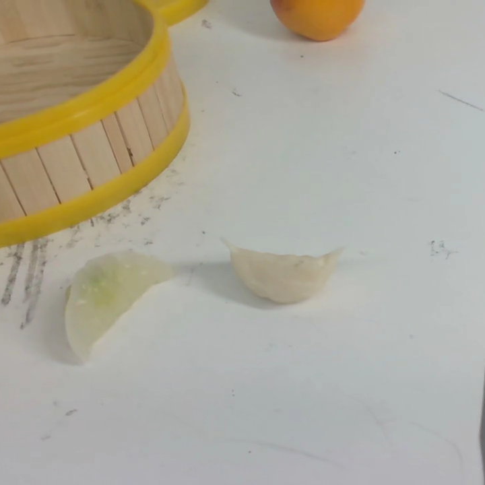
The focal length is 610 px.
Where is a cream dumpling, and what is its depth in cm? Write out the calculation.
Position in the image: (281, 273)
Endpoints: (278, 303), (282, 254)
Size in the image = √((282 − 278)² + (303 − 254)²) = 49 px
Physical size ≈ 2.3 cm
Distance from the camera = focal length × physical size ÷ size in the image = 610 × 2.3 ÷ 49 = 28.6 cm
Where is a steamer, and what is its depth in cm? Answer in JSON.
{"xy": [58, 162], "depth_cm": 32.8}
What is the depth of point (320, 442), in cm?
24.2
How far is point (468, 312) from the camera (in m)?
0.285
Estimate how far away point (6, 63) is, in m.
0.442
